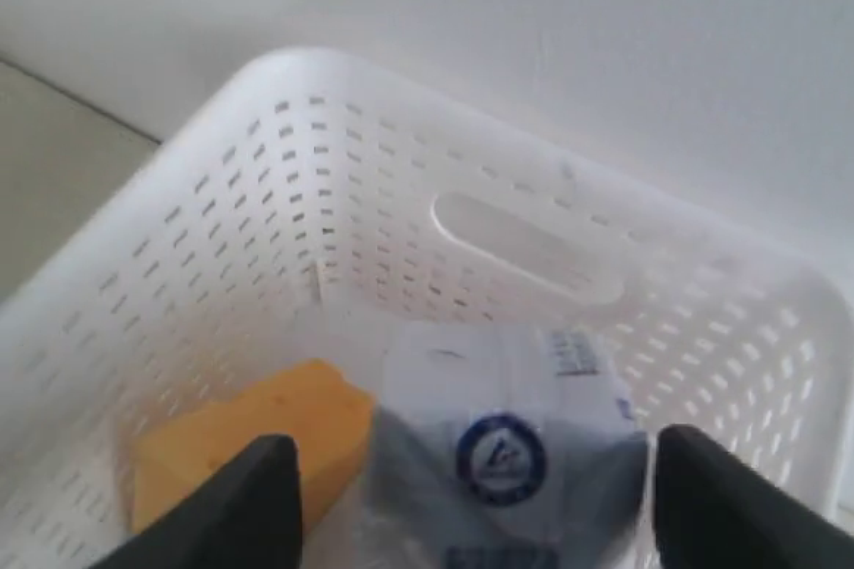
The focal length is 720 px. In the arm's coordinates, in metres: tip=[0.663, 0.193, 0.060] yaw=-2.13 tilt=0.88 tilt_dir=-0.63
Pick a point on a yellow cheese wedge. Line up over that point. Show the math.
Yellow cheese wedge: pixel (308, 405)
Spot straight below the gripper: (475, 485)
Gap right in the image ≈ -0.035 m
Gap up in the image ≈ 0.036 m
Image right, in the arm's axes = (cos(yaw), sin(yaw)) = (cos(-2.13), sin(-2.13)) = (-0.531, -0.848)
Image up, in the arm's axes = (-sin(yaw), cos(yaw)) = (0.848, -0.531)
Move = gap right × image right + gap up × image up = -0.035 × (-0.531, -0.848) + 0.036 × (0.848, -0.531) = (0.049, 0.011) m
New position = tip + move = (0.663, 0.193) + (0.049, 0.011) = (0.712, 0.204) m
Length of the move = √(0.049² + 0.011²) = 0.050 m
Lined up already (within 0.02 m)? 0.050 ≥ 0.02, so no
